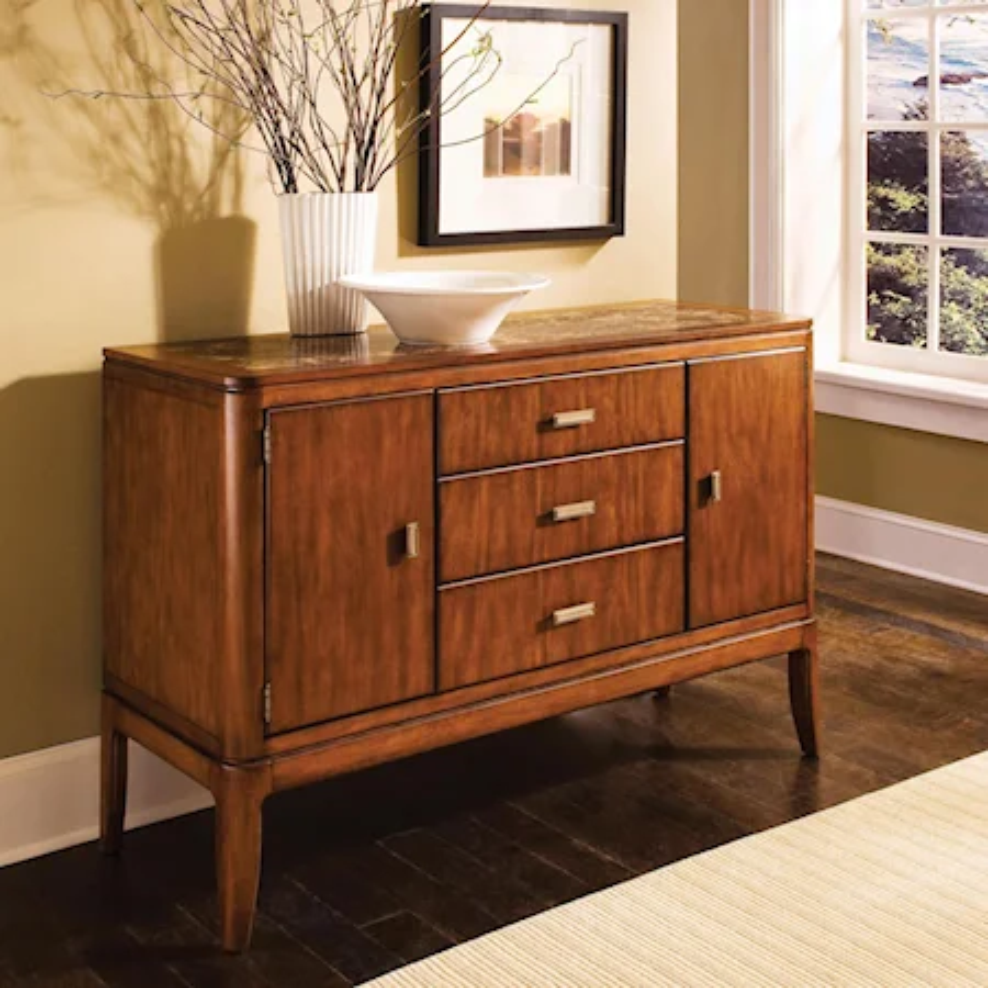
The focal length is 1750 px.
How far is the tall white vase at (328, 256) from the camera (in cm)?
301.6
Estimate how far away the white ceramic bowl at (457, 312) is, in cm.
288.7
